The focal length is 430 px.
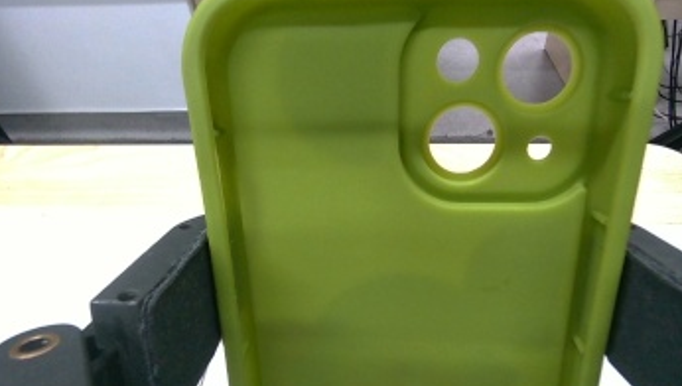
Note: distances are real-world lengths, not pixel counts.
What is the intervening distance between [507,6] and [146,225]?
0.23 meters

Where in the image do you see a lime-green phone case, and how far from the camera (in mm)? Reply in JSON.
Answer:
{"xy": [410, 268], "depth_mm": 82}

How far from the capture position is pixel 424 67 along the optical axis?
74 millimetres

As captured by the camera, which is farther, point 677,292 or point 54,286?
point 54,286

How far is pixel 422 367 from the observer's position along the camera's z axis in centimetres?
8.7

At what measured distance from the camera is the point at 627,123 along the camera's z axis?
0.218ft

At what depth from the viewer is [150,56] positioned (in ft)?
4.36

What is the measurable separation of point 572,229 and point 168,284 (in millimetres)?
71

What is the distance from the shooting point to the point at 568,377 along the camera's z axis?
81 millimetres

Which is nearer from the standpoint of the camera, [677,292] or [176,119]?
[677,292]

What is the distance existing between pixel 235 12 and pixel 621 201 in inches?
2.81

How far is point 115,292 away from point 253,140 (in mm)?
34

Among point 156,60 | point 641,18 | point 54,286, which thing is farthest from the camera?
point 156,60

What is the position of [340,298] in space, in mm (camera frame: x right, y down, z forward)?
(0, 21, 85)

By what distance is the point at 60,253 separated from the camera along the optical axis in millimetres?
231

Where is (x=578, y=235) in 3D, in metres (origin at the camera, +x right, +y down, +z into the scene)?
(0.044, 0.008, 0.077)

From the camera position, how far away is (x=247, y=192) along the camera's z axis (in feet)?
0.27

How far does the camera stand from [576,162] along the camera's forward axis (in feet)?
0.25
